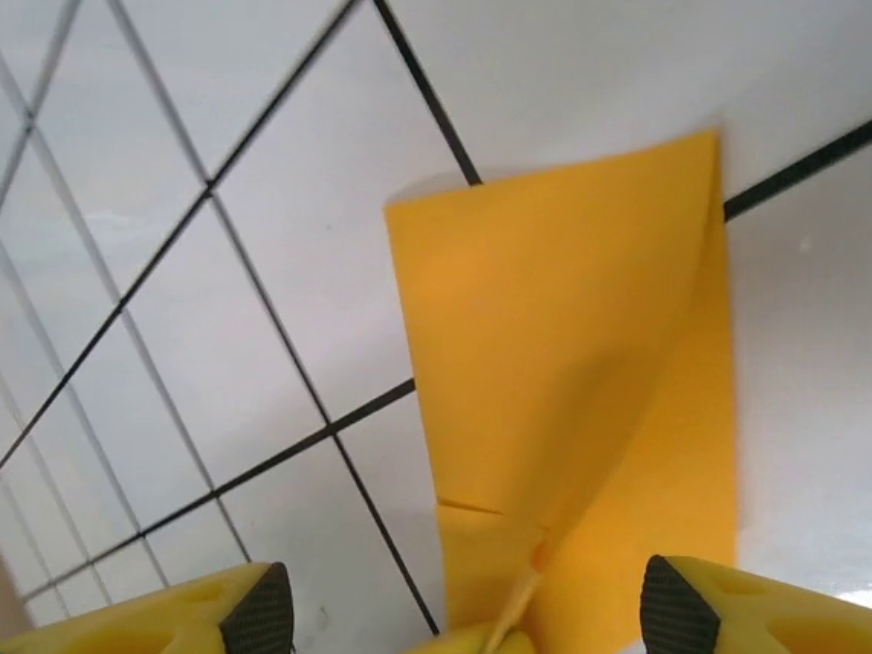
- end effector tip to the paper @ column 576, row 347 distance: 7.9 centimetres
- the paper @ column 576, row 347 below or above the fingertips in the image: above
